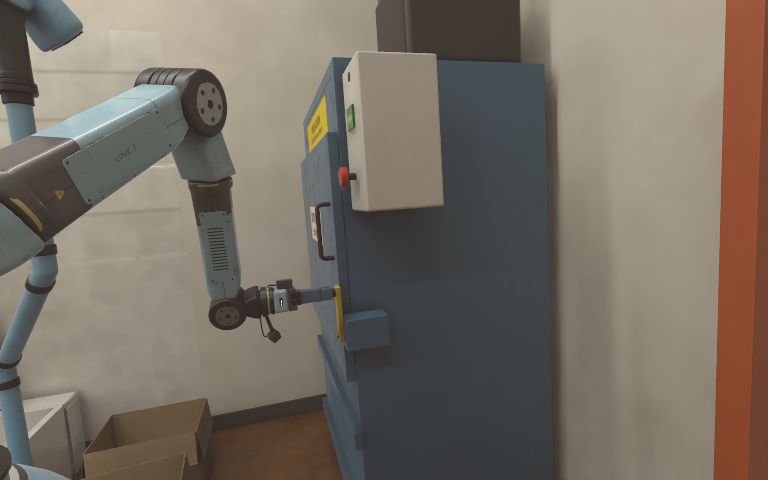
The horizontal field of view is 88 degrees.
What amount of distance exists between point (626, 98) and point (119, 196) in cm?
190.6

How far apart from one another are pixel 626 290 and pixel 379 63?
793mm

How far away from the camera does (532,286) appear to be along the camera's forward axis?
46.08 inches

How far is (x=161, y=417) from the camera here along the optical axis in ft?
5.682

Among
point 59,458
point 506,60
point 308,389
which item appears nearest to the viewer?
point 506,60

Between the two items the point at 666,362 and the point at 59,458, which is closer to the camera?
the point at 666,362

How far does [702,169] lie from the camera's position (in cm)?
78.2

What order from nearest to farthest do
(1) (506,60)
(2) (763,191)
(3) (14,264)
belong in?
(3) (14,264), (2) (763,191), (1) (506,60)

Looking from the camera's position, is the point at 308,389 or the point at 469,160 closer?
the point at 469,160

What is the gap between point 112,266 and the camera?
1.755 metres

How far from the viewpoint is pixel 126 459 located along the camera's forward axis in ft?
4.748

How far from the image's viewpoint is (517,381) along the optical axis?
1185mm

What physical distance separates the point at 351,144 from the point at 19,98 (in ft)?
1.897

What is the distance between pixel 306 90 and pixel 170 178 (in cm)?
74.7

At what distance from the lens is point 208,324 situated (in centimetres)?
188.9

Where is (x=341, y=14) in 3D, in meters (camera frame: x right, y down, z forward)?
(-0.207, -1.096, 1.937)

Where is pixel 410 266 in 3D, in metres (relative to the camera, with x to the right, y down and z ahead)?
(0.070, 0.070, 1.057)

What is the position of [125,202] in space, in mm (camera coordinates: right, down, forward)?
(-1133, -164, 1747)

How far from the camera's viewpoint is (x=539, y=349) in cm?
119.7

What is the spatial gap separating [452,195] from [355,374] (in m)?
0.539

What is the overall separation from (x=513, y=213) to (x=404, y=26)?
0.580 metres

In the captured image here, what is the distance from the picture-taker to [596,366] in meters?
1.095
